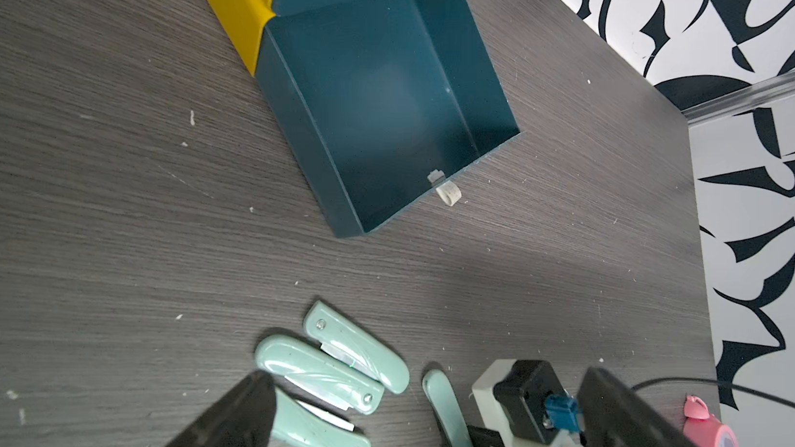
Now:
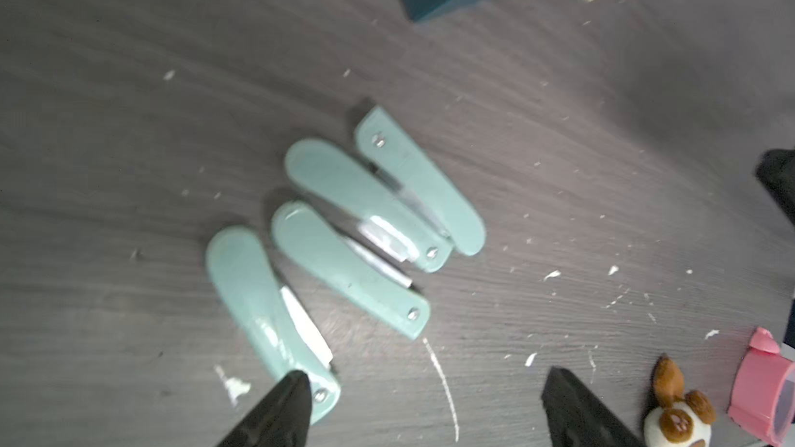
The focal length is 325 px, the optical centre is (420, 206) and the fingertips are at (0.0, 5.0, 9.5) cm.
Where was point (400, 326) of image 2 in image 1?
out of view
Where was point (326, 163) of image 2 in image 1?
[283, 351]
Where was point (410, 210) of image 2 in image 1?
[348, 369]
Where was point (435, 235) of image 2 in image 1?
[369, 384]
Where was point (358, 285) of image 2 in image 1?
[311, 437]
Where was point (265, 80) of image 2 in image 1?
[242, 303]
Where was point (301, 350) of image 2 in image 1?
out of view
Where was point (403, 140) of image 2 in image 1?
[338, 319]
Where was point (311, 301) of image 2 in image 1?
out of view
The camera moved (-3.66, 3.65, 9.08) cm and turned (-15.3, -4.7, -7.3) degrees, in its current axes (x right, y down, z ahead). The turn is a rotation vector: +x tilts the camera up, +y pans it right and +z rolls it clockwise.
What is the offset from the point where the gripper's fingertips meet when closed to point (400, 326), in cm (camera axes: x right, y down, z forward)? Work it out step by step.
Match in image 1: out of view, so can't triangulate
Depth by eye ≈ 17.5 cm
Right of the camera ≈ -1.1 cm
Down from the camera ≈ 6.1 cm
Offset = (right, down, depth) - fingertips = (-1.1, 6.1, 17.5) - (0.0, 5.0, 9.5) = (-1.1, 1.1, 8.0) cm
Would the fingertips close on that exact spot? no
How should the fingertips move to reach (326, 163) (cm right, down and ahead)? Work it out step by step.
Match in image 1: (283, 351)
Lens distortion: small, but non-square pixels can throw off triangulation
Depth by eye ≈ 14.8 cm
Right of the camera ≈ -4.3 cm
Down from the camera ≈ -1.8 cm
Offset = (right, down, depth) - fingertips = (-4.3, -1.8, 14.8) - (0.0, 5.0, 9.5) = (-4.3, -6.8, 5.3) cm
Would the fingertips close on that exact spot? no
